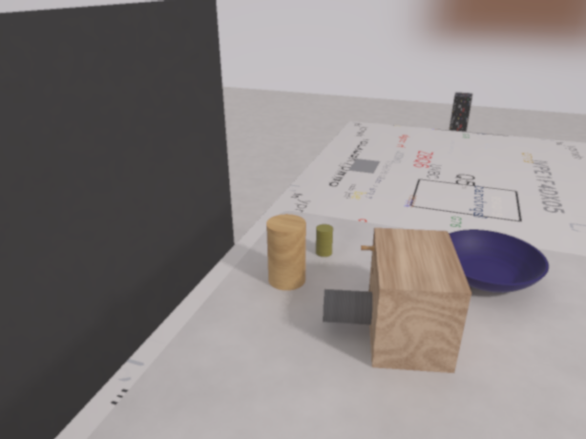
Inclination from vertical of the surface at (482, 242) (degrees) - 40 degrees
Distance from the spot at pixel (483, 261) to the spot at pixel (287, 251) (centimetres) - 22.6 cm
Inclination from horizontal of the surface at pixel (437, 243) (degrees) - 0 degrees
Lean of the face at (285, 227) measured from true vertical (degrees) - 89 degrees
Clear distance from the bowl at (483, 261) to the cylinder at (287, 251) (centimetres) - 13.7 cm
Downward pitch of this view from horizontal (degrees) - 27 degrees
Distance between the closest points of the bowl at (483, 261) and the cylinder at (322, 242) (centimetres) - 11.2 cm
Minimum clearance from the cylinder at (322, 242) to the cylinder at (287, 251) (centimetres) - 3.9 cm
